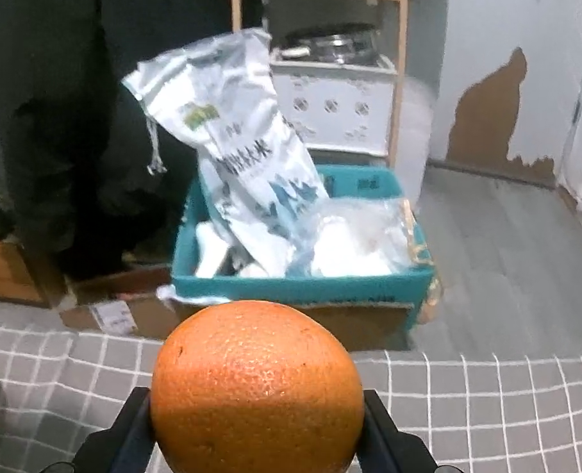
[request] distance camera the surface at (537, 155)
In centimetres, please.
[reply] ~150.1 centimetres
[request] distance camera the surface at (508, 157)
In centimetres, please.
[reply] ~153.1 centimetres
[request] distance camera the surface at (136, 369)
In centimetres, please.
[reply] ~34.6 centimetres
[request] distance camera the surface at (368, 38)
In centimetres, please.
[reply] ~72.6 centimetres
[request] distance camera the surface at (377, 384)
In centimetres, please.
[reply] ~34.0 centimetres
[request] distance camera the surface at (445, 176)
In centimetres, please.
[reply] ~154.4 centimetres
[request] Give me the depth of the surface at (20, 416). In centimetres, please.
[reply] ~29.0 centimetres
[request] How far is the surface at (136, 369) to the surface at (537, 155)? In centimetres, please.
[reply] ~178.1 centimetres
